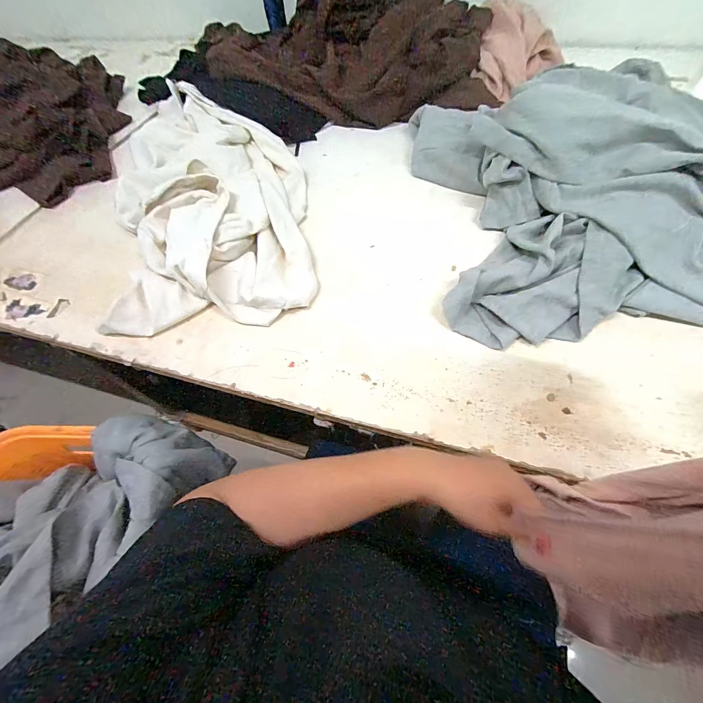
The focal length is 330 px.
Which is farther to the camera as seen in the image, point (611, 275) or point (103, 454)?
point (103, 454)

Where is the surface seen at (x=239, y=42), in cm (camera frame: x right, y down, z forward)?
(-27.6, -76.4, 82.2)

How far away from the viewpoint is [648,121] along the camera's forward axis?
439 millimetres

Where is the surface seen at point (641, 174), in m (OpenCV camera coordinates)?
(0.383, -0.233, 0.438)

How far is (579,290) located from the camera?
1.417ft

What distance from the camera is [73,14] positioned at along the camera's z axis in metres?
1.192

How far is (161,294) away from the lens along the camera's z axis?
0.492 m

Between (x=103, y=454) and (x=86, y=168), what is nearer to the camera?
(x=103, y=454)

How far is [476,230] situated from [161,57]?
124.8cm

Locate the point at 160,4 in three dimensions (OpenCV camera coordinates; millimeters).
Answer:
(-737, -1338, 1281)

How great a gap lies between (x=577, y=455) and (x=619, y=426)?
0.063 metres

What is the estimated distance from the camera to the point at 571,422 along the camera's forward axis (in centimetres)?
37.4

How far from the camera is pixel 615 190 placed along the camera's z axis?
1.484ft

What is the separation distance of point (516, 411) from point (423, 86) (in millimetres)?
731

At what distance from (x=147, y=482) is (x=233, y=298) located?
0.321 metres

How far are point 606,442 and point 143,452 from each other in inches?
25.40

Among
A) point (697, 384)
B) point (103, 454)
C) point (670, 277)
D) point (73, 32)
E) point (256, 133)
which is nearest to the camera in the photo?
point (697, 384)

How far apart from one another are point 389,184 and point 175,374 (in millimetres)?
506

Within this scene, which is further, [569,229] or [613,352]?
[569,229]

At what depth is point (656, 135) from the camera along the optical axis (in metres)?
0.444

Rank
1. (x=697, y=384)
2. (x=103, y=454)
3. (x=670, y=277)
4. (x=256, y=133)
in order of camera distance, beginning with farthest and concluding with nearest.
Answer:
(x=256, y=133) > (x=103, y=454) > (x=670, y=277) > (x=697, y=384)

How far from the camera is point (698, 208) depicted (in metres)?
0.427

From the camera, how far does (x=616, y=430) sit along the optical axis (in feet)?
1.203
